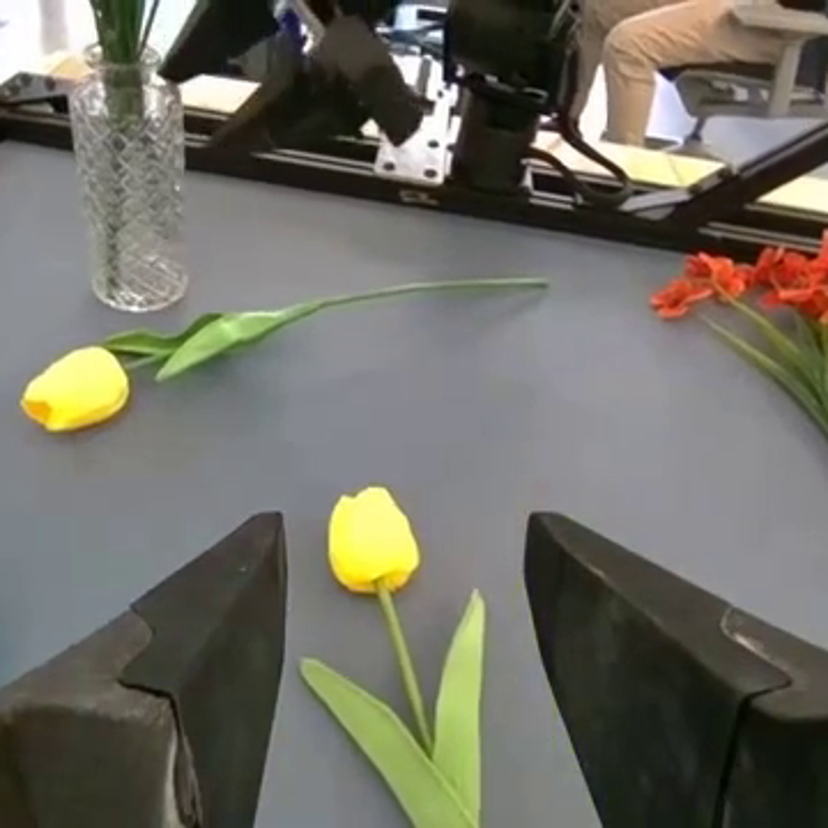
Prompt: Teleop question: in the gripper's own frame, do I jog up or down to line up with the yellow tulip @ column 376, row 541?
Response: down

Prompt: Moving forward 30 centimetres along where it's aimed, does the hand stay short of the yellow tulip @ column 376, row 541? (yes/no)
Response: no

